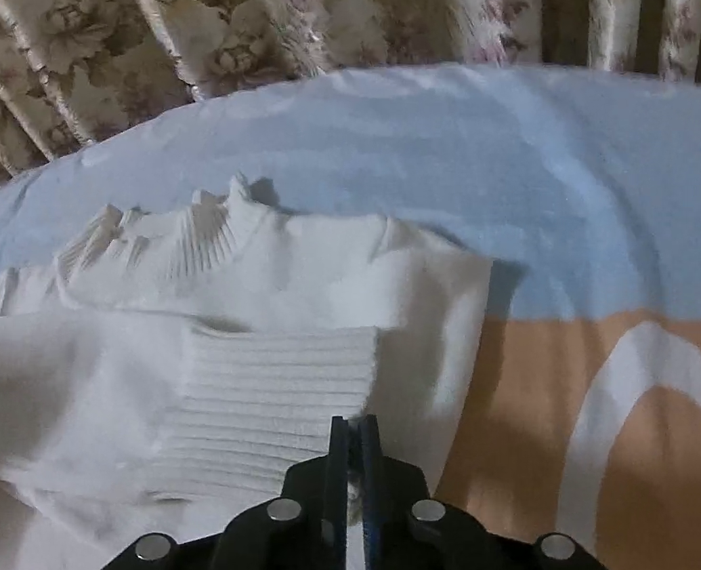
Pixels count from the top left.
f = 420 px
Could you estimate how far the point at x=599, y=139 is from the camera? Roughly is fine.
Approximately 21 centimeters.
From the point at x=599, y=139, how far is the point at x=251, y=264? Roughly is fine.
approx 21 centimeters
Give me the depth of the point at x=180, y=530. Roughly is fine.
Close to 13 centimeters.
